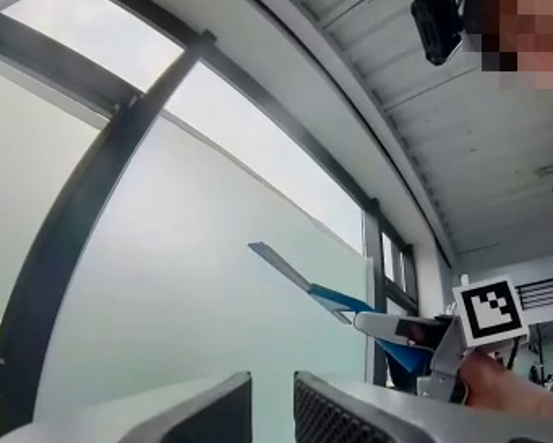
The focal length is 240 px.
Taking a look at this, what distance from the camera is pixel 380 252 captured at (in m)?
1.79

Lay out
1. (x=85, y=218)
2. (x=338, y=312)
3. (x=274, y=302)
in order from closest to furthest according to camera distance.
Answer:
(x=338, y=312) < (x=85, y=218) < (x=274, y=302)

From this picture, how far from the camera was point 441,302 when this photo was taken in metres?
2.04

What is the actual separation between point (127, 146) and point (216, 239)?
0.44 m

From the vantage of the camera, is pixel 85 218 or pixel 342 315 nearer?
pixel 342 315

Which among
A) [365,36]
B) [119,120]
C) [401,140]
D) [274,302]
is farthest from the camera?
[401,140]

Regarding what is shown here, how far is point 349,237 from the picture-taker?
1793 mm

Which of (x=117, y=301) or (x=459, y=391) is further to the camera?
(x=117, y=301)

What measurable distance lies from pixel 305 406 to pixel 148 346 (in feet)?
2.26

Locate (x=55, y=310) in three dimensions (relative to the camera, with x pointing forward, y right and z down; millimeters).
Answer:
(387, -467, 174)

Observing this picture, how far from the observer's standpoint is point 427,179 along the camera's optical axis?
2.16 m

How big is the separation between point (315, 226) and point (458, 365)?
4.059 feet

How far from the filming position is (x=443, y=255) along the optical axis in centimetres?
285.1

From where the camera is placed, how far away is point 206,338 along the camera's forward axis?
726 mm

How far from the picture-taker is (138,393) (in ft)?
1.69

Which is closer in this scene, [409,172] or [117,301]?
[117,301]

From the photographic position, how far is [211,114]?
3.778 ft

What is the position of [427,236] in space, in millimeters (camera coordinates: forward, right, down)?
(2407, 1614, 122)

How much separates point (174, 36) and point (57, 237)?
1.13 meters

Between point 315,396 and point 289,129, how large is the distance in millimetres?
1591

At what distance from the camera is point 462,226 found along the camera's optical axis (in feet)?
8.67

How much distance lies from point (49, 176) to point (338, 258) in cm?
144.5

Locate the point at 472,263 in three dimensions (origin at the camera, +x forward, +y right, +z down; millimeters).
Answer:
(3065, 2918, 542)
